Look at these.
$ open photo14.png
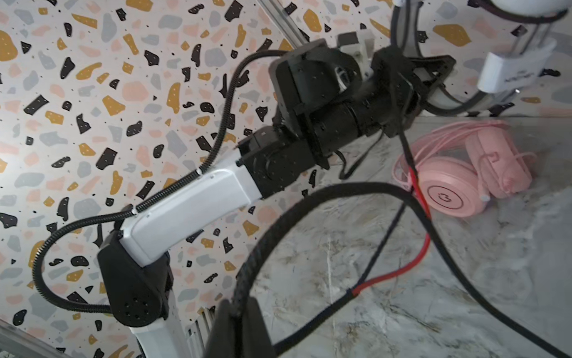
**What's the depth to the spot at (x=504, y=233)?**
Approximately 48.8 centimetres

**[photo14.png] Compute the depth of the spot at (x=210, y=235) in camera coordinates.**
Approximately 80.9 centimetres

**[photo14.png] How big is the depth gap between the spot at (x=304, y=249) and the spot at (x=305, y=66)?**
Approximately 40.9 centimetres

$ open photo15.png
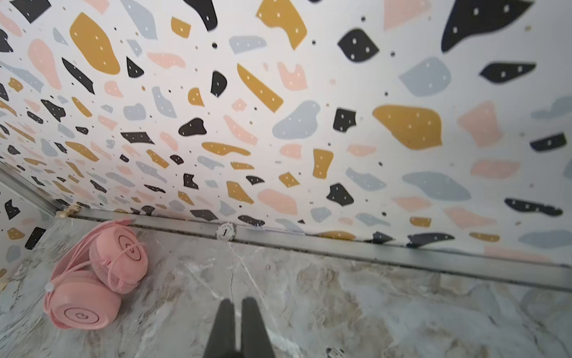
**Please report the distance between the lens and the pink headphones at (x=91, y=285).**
Approximately 38.9 centimetres

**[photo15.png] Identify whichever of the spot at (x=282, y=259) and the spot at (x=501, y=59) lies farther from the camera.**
The spot at (x=282, y=259)

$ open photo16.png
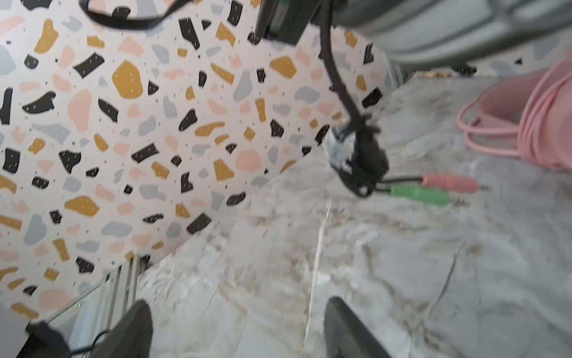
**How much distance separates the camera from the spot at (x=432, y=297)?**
Approximately 29.9 centimetres

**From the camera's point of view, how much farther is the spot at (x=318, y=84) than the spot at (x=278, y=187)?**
Approximately 9.5 centimetres

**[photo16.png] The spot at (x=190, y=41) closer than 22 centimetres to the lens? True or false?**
False

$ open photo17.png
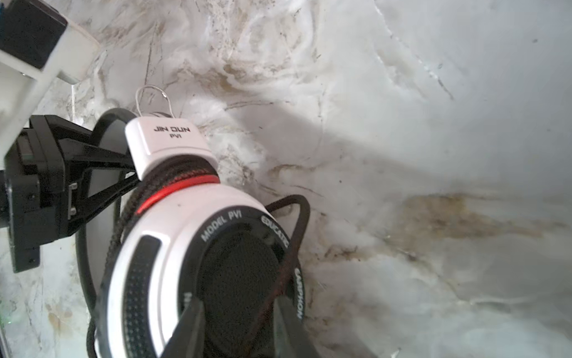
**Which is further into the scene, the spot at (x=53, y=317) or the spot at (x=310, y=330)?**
The spot at (x=53, y=317)

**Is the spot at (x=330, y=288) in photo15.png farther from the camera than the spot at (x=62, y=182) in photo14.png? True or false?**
False

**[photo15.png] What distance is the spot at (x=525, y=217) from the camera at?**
Approximately 31.9 centimetres

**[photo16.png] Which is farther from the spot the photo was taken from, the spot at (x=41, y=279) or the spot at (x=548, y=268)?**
The spot at (x=41, y=279)

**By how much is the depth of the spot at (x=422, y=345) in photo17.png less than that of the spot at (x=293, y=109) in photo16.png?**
48.7 centimetres

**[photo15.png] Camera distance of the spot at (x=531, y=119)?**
Approximately 23.5 centimetres

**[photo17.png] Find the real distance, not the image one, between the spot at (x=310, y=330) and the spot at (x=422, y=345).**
Approximately 5.4 centimetres

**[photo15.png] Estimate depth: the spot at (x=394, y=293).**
Approximately 36.5 centimetres

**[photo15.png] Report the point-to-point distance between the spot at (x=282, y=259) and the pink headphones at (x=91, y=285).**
Approximately 28.7 centimetres

